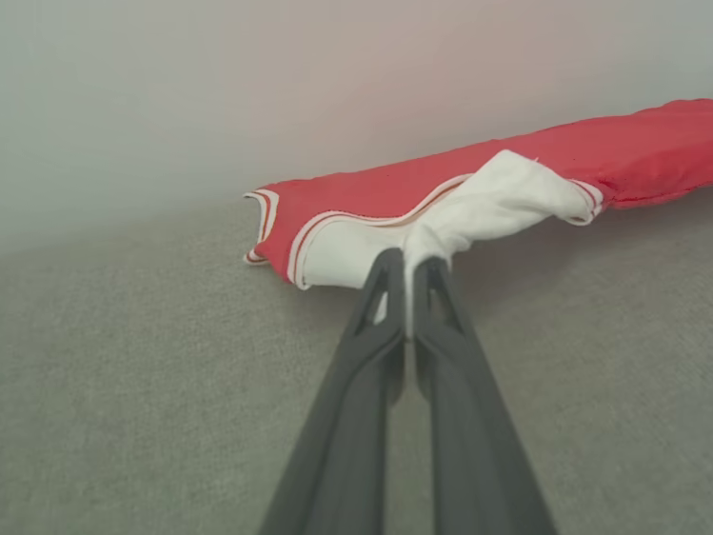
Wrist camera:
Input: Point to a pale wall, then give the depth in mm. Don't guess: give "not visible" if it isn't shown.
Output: x=394, y=25, 434mm
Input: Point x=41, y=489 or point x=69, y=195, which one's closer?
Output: point x=41, y=489
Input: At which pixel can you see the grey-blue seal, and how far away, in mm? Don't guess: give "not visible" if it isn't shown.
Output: not visible
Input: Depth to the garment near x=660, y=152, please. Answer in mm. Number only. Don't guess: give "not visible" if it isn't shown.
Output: 229
